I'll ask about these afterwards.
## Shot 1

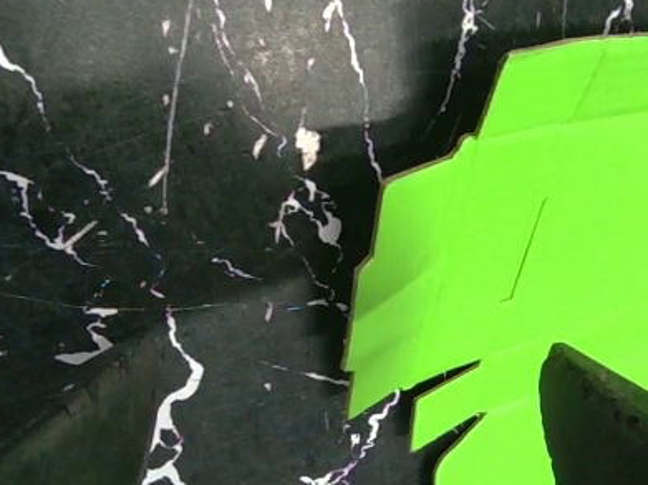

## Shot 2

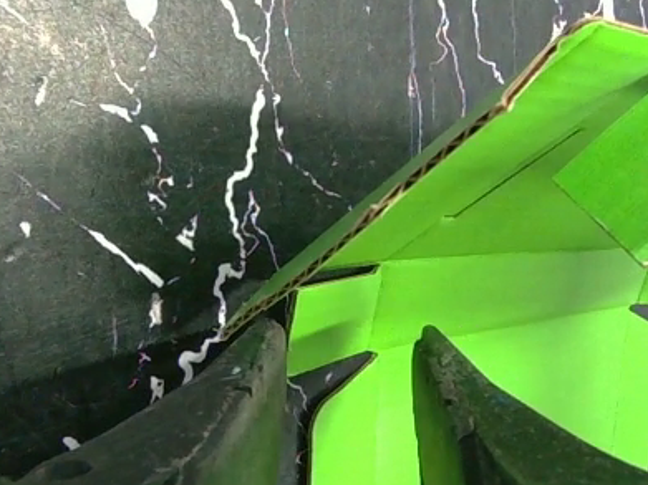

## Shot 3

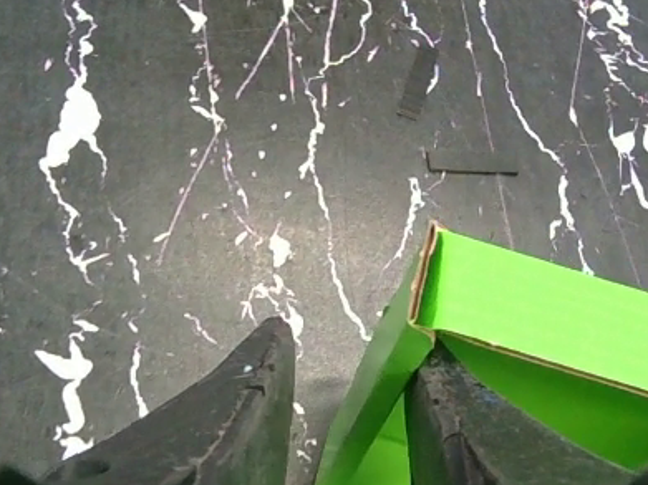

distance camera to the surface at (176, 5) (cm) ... 23.0
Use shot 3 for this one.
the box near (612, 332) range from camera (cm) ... 11.6
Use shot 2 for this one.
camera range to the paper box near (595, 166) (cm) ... 10.7
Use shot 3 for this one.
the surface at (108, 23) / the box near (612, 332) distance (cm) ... 17.6
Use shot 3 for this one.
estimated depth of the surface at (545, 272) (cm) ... 12.0
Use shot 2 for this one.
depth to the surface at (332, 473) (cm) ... 16.5
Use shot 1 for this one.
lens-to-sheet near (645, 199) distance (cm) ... 19.8
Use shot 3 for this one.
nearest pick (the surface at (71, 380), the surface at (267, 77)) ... surface at (71, 380)
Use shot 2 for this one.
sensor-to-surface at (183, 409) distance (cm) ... 9.8
